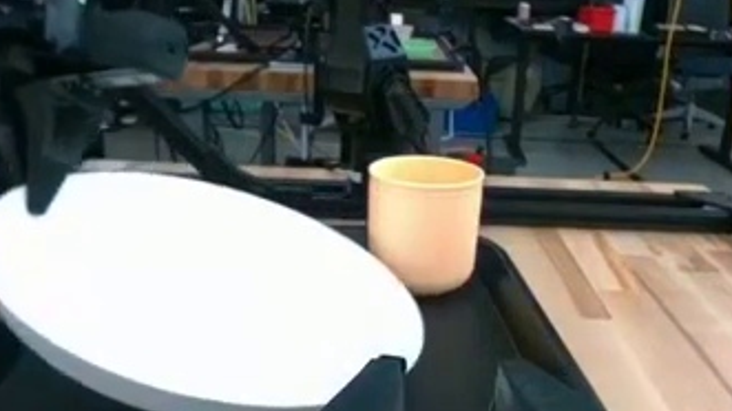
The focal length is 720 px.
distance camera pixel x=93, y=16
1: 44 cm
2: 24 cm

1: 44 cm

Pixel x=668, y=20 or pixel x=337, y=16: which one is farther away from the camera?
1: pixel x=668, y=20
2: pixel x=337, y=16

1: pixel x=668, y=20

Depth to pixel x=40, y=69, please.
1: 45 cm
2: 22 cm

1: 45 cm

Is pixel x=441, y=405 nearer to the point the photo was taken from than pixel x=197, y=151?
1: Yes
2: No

1: Yes

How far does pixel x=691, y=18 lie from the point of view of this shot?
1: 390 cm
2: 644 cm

1: 390 cm

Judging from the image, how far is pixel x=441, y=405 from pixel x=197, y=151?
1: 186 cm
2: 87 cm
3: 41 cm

3: 41 cm

